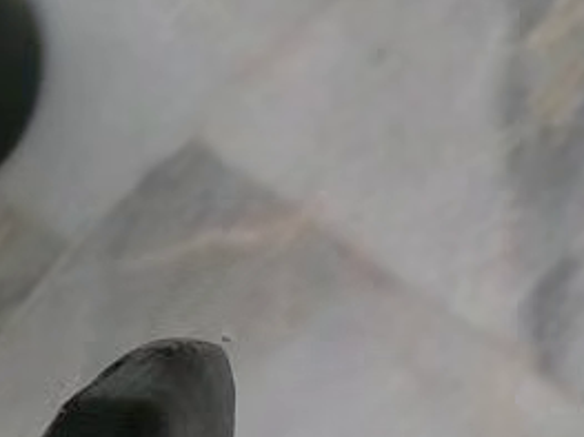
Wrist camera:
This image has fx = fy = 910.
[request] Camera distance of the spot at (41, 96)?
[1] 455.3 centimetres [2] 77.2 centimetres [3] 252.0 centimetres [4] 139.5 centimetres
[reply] 2
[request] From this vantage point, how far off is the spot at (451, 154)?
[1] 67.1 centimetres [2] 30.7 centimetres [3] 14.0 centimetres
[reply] 1
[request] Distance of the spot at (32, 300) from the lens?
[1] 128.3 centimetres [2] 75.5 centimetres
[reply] 2
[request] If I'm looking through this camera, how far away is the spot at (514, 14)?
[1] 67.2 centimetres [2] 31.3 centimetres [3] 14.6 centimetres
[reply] 1
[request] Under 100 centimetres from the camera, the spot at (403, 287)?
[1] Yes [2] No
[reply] 1
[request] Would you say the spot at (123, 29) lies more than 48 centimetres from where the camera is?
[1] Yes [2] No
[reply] 1
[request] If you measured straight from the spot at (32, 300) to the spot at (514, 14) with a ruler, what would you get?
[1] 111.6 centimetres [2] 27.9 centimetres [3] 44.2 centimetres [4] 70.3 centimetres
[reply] 3
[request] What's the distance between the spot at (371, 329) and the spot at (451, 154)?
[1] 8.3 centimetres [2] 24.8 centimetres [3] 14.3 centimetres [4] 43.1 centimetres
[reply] 3
